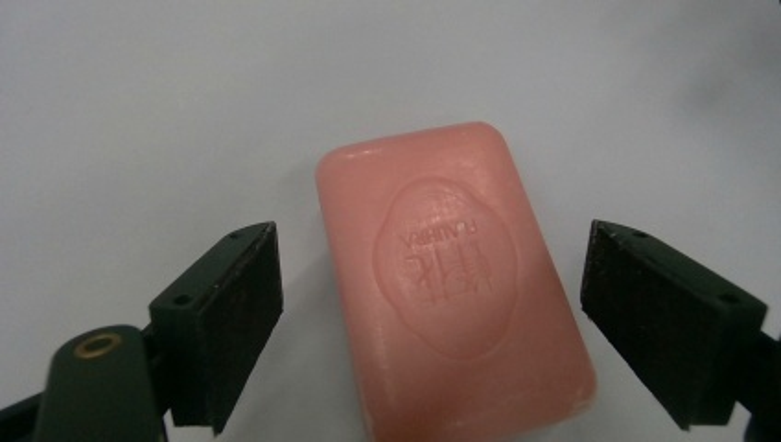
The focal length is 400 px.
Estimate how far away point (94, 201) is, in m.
0.13
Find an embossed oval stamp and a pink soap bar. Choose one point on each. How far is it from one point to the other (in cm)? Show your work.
Embossed oval stamp: at (446, 262), depth ≈ 9.1 cm
Pink soap bar: at (476, 372), depth ≈ 8.4 cm
Gap across the image ≈ 2.3 cm
Depth gap = 9.1 - 8.4 = 0.7 cm
Total distance = √(gap across the image² + depth gap²) = √(2.3² + 0.7²) = 2.4 cm
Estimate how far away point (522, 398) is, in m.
0.08
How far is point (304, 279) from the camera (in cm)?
11.9
